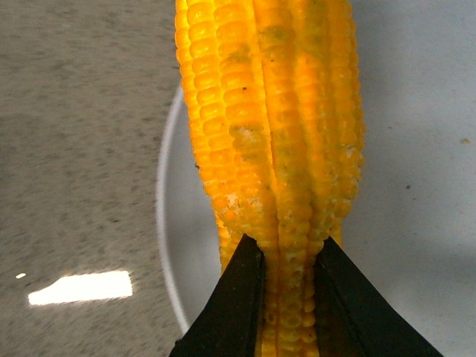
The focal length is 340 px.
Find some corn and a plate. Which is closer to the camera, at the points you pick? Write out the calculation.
Corn: at (266, 55), depth ≈ 7.9 cm
Plate: at (432, 227), depth ≈ 12.4 cm
Compare the depths: 7.9 < 12.4
Answer: corn
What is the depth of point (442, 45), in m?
0.12
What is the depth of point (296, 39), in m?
0.08
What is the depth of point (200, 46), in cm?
8.7
